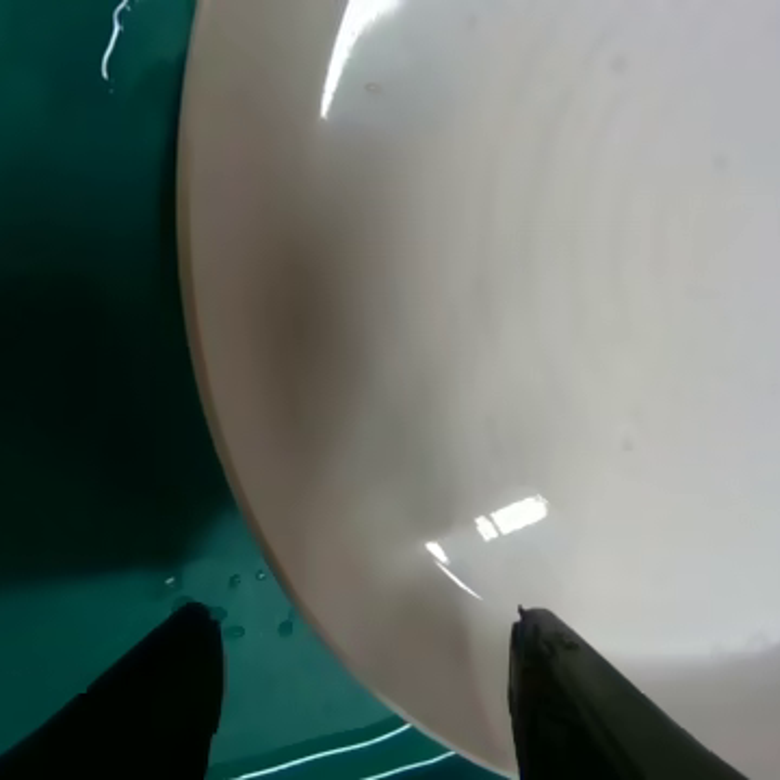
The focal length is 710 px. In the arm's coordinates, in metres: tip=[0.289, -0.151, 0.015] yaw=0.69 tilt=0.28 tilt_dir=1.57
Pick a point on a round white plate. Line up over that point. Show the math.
Round white plate: pixel (620, 245)
Spot straight below the gripper: (348, 600)
Error right in the image ≈ 0.043 m
Error up in the image ≈ 0.052 m
Image right, in the arm's axes = (cos(yaw), sin(yaw)) = (cos(0.69), sin(0.69)) = (0.771, 0.637)
Image up, in the arm's axes = (-sin(yaw), cos(yaw)) = (-0.637, 0.771)
Move = error right * image right + error up * image up = 0.043 * (0.771, 0.637) + 0.052 * (-0.637, 0.771) = (0.000, 0.067) m
Target = tip + move = (0.289, -0.151) + (0.000, 0.067) = (0.289, -0.084) m
Length of the move = sqrt(0.000^2 + 0.067^2) = 0.067 m
Lined up before the move (within 0.02 m)? 0.067 >= 0.02, so no
